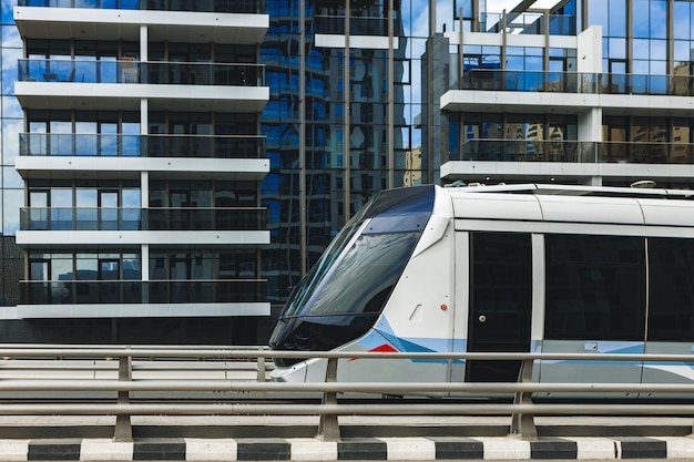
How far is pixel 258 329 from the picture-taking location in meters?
37.5

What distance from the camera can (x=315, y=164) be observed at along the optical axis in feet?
134

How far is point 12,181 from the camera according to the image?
41.6 meters

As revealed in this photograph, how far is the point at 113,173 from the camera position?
1496 inches

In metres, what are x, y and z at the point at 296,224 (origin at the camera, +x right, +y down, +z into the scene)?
(-2.23, -0.29, 40.31)

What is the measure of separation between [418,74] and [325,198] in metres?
7.31

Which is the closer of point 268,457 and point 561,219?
point 268,457

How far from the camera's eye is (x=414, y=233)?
40.6 feet

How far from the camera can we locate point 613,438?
884 centimetres

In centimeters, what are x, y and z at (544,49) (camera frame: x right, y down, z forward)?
(930, -854, 4275)

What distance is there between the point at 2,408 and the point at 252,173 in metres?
30.7

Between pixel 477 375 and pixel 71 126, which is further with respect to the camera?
pixel 71 126

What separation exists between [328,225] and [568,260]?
28209mm

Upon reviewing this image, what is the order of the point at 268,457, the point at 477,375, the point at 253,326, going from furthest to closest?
the point at 253,326 > the point at 477,375 > the point at 268,457

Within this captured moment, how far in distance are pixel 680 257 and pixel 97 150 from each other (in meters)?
28.3

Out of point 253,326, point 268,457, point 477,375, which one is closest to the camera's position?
point 268,457

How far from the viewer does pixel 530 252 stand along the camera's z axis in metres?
12.5

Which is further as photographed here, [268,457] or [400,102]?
[400,102]

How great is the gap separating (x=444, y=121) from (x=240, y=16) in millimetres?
10560

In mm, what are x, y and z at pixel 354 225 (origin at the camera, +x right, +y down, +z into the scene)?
(106, -82, 13398)

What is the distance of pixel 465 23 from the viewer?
140 feet

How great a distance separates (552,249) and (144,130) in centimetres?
2783

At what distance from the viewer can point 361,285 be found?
12.2 meters
